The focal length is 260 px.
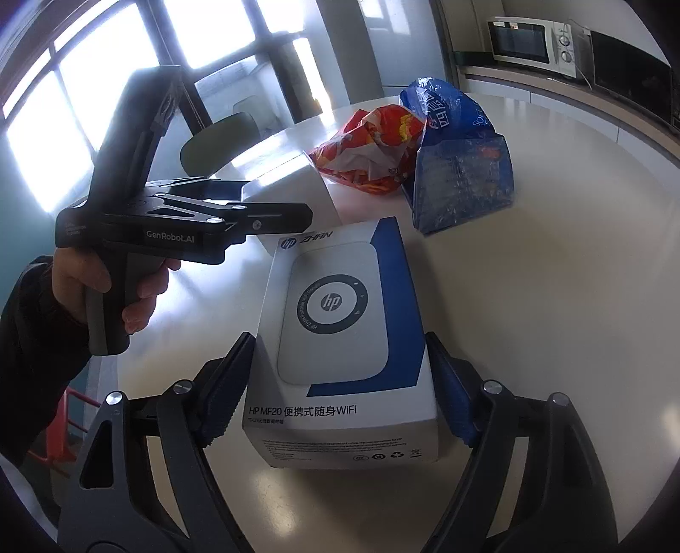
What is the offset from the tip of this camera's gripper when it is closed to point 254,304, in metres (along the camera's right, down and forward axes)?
(-0.059, -0.012, 0.044)

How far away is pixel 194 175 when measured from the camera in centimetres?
125.3

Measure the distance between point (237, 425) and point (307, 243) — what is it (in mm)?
111

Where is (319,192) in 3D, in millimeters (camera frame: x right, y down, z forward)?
(-13, -50, 167)

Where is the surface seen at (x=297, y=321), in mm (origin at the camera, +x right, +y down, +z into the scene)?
(-18, 23, 113)

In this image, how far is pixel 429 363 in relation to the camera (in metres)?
0.086

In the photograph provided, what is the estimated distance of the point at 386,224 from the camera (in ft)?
0.487

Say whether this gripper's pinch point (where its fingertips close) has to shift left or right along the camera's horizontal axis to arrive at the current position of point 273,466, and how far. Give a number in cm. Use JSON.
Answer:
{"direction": "left", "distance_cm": 3.0}

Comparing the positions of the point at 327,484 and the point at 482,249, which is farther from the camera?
the point at 482,249

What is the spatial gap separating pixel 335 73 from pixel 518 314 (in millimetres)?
1759

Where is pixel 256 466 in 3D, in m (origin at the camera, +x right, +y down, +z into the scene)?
(-0.040, 0.095, 0.096)

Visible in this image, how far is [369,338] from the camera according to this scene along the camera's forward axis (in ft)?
0.325

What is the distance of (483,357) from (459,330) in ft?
0.065

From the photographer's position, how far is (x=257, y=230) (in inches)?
5.22

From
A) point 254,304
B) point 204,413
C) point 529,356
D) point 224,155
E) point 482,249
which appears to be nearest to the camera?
point 204,413

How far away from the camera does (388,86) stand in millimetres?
1201

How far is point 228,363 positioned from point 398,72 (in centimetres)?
149.2

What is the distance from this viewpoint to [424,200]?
0.507 ft

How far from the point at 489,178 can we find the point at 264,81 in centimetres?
221.9

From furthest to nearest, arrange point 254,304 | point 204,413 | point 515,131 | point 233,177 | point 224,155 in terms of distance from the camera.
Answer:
point 224,155 > point 233,177 > point 515,131 > point 254,304 > point 204,413

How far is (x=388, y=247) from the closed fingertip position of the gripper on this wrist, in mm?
54

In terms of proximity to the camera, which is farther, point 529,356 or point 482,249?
point 482,249

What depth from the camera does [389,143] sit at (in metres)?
0.154

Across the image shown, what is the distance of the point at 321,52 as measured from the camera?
1.285 m

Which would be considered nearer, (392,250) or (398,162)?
(392,250)

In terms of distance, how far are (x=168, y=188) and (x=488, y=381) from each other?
0.213 meters

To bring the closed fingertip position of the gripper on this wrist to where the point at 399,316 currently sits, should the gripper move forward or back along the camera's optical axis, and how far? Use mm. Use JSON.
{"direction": "back", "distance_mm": 26}
